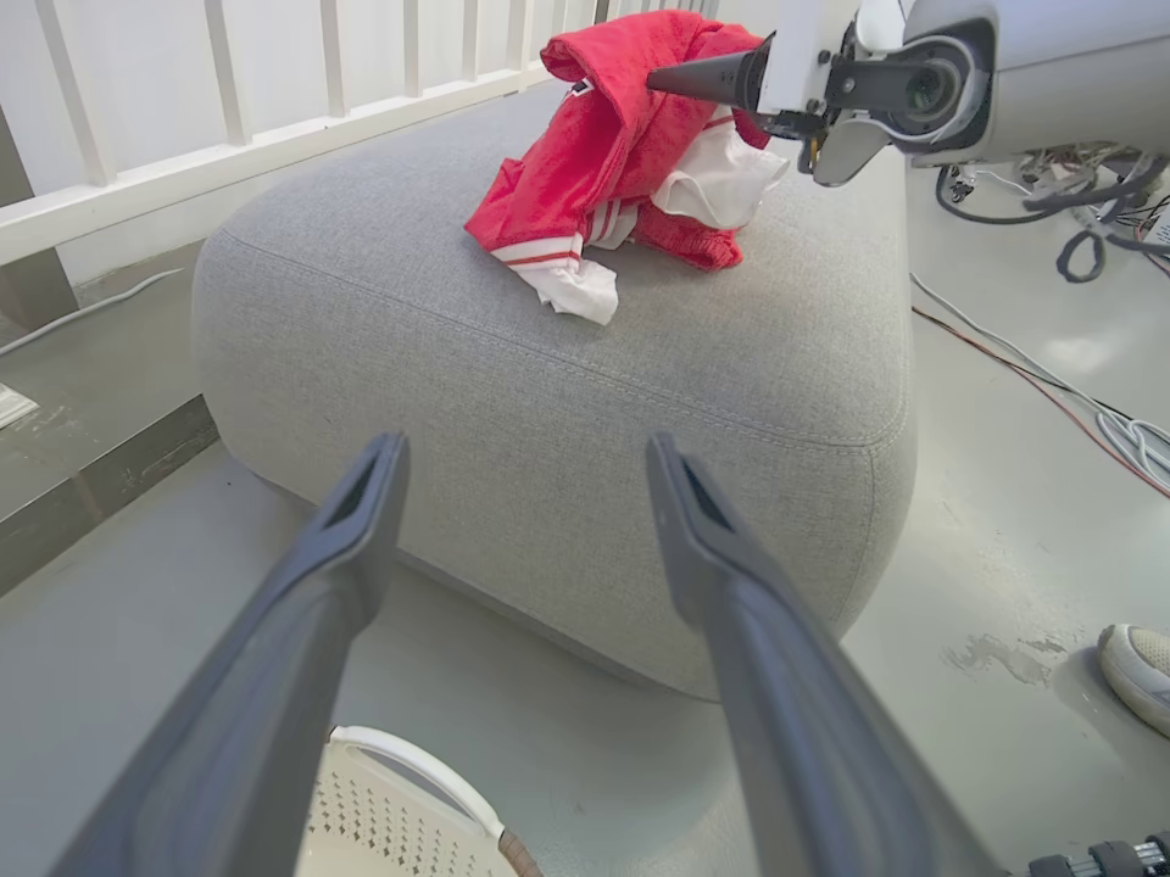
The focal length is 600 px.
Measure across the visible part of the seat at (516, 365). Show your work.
Physical size ≈ 49.8 cm
Endpoints: (194, 295), (915, 453)
Size in the image = √((915 − 194)² + (453 − 295)²) = 738 px
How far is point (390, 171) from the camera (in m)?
0.473
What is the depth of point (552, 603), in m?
0.424
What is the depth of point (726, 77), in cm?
28.3
